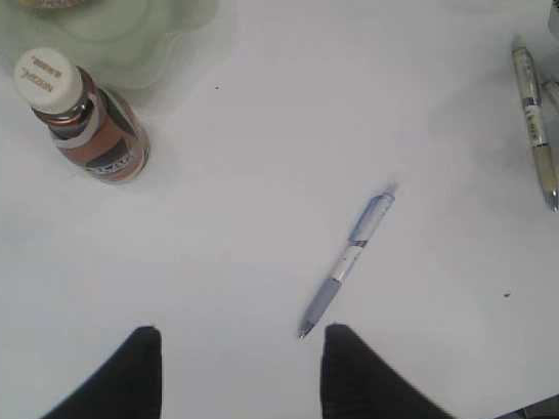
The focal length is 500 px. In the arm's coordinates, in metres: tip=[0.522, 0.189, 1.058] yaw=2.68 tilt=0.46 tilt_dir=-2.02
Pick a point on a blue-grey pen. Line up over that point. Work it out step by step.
Blue-grey pen: pixel (380, 204)
Going straight down, the gripper lands at: (238, 300)
Offset right in the picture ~ 0.115 m
Offset up in the picture ~ 0.081 m
Picture right, in the arm's axes = (cos(yaw), sin(yaw)) = (cos(2.68), sin(2.68)) = (-0.895, 0.445)
Picture up, in the arm's axes = (-sin(yaw), cos(yaw)) = (-0.445, -0.895)
Move = offset right * picture right + offset up * picture up = 0.115 * (-0.895, 0.445) + 0.081 * (-0.445, -0.895) = (-0.139, -0.021) m
New position = tip + move = (0.522, 0.189) + (-0.139, -0.021) = (0.383, 0.168) m
Length of the move = sqrt((-0.139)**2 + (-0.021)**2) = 0.141 m
Lined up already (within 0.02 m)? 0.141 >= 0.02, so no
